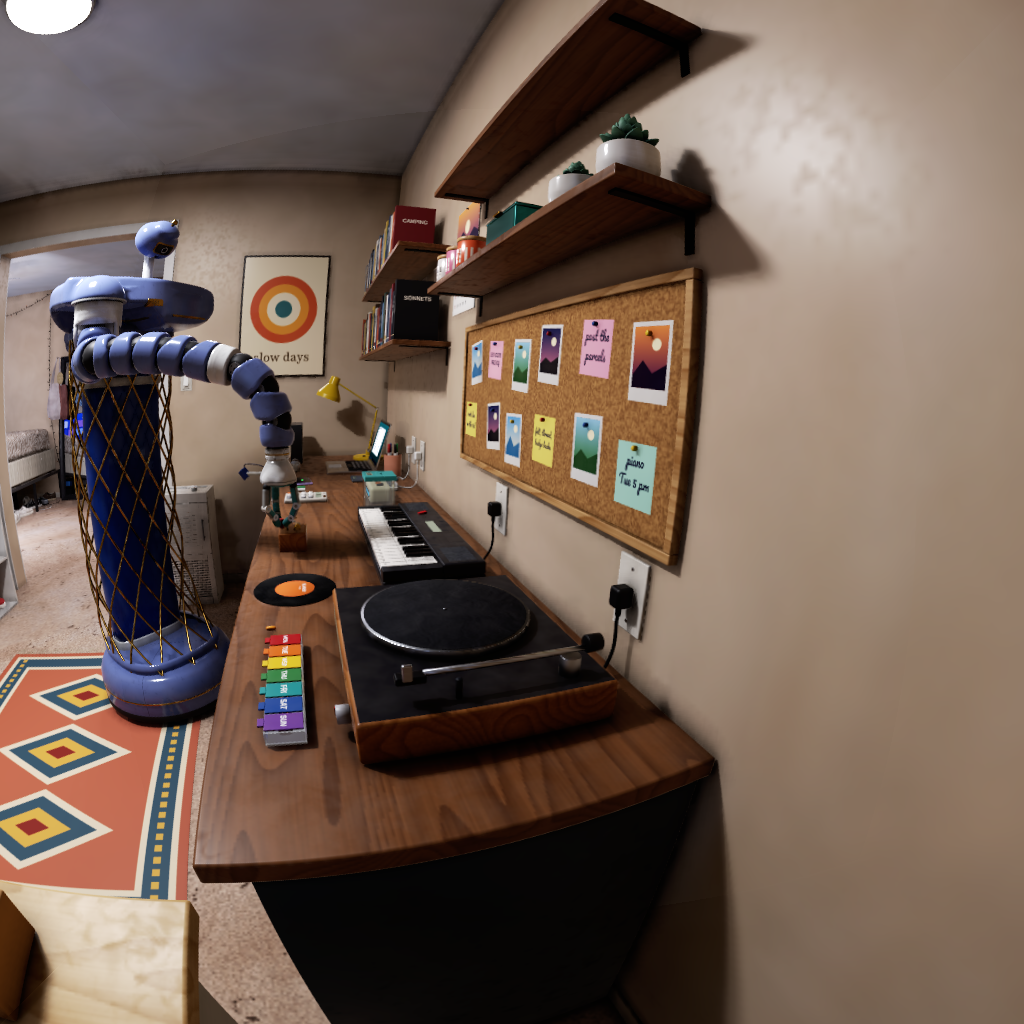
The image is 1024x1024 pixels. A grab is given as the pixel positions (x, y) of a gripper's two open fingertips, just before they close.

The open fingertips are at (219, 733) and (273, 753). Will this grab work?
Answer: No

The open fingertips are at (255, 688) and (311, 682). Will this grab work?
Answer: Yes

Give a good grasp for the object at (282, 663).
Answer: [[256, 688], [310, 685]]

